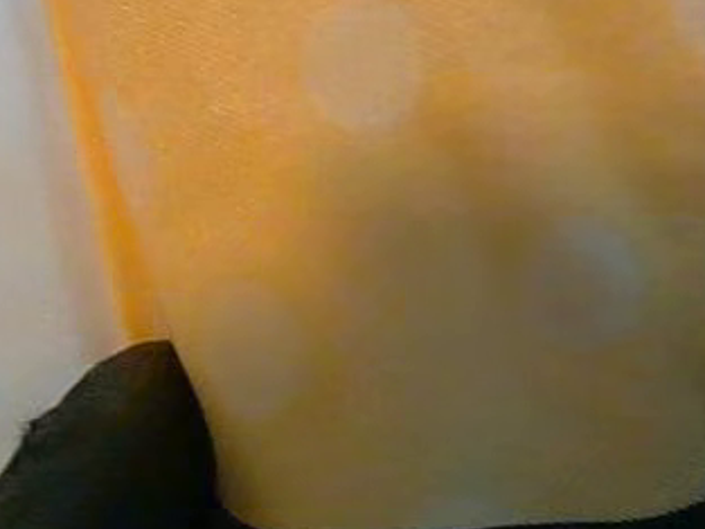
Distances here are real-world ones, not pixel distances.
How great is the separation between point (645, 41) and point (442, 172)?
0.058 feet

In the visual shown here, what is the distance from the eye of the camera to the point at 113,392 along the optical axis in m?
0.079

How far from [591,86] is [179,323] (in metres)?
0.041

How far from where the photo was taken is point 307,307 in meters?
0.077

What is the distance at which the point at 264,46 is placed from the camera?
0.236 ft

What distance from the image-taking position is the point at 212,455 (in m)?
0.085

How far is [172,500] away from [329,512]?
0.047ft

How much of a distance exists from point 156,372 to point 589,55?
0.148ft

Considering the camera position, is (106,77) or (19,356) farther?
(19,356)

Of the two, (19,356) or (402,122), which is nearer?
(402,122)

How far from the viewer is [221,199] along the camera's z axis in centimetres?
7.6

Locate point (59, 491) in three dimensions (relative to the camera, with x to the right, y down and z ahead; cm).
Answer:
(-2.2, 1.7, 6.9)

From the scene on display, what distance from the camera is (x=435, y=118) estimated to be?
0.071m

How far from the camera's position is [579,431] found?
0.079 meters

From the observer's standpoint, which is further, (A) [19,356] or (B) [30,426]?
(A) [19,356]

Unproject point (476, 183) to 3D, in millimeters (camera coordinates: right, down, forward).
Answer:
(10, -6, 71)

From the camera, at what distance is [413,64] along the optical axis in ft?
0.230

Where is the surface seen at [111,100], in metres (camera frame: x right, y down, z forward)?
(-0.020, -0.014, 0.080)

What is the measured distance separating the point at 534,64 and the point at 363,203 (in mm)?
17

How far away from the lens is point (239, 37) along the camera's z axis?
0.073 m
